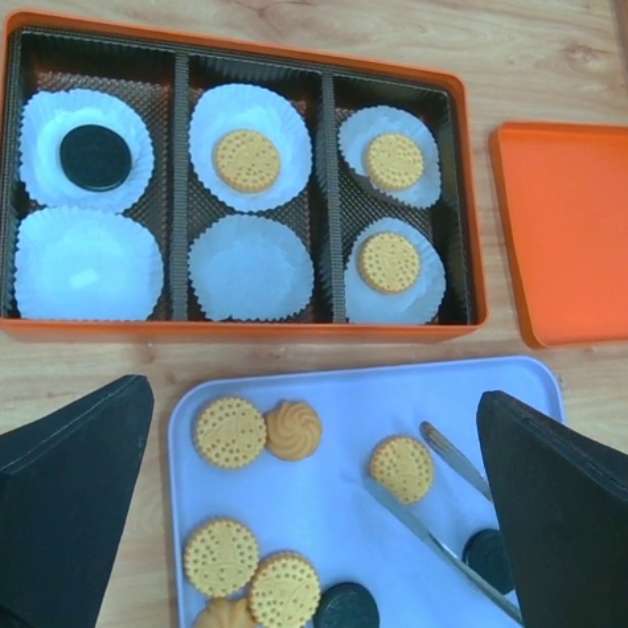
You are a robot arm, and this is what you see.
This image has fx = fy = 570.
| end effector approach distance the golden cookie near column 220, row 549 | 4.0 centimeters |
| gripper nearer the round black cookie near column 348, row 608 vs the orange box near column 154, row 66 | the round black cookie |
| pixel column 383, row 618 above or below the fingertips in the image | below |
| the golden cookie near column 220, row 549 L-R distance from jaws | left by 6.0 centimeters |
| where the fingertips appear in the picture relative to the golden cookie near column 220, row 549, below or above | above |
